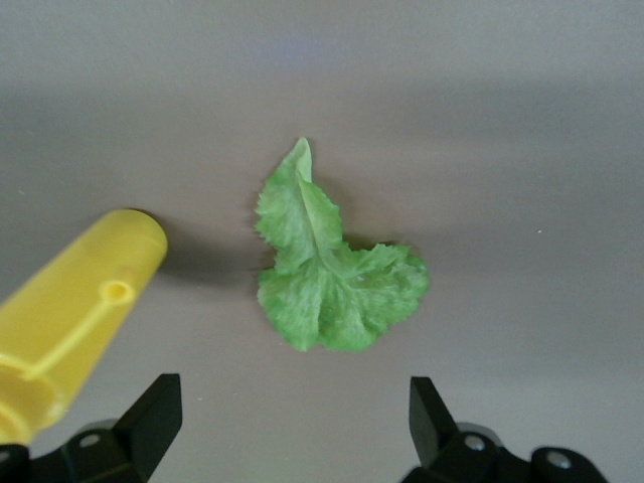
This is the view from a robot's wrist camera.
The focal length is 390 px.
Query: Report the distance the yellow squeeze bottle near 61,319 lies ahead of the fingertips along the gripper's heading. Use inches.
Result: 0.3in
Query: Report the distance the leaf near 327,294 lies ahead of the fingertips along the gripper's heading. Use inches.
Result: 4.9in
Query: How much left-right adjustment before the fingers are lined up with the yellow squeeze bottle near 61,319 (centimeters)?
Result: 10.3cm left
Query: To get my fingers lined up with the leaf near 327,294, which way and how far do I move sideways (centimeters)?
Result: 1.4cm right
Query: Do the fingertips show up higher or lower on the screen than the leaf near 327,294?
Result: lower
